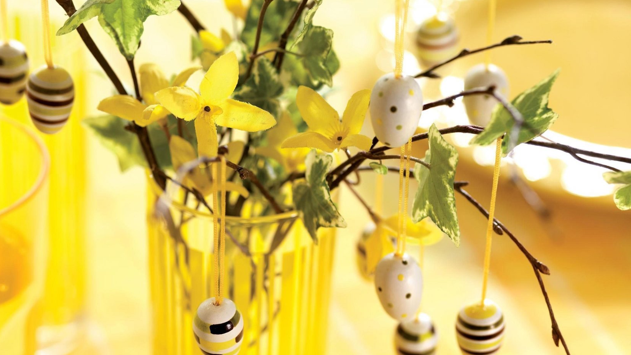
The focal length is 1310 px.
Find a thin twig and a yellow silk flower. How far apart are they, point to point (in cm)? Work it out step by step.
Thin twig: at (481, 49), depth ≈ 61.2 cm
Yellow silk flower: at (214, 105), depth ≈ 57.5 cm
Offset across the image ≈ 12.7 cm
Depth offset = 61.2 − 57.5 = 3.7 cm
Total distance = √(offset across the image² + depth offset²) = √(12.7² + 3.7²) = 13.2 cm
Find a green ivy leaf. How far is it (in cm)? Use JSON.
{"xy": [438, 187], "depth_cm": 58.5}
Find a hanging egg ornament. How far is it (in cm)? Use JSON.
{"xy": [395, 109], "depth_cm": 56.5}
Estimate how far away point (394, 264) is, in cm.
61.9
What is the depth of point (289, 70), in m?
0.677
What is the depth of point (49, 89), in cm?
63.5
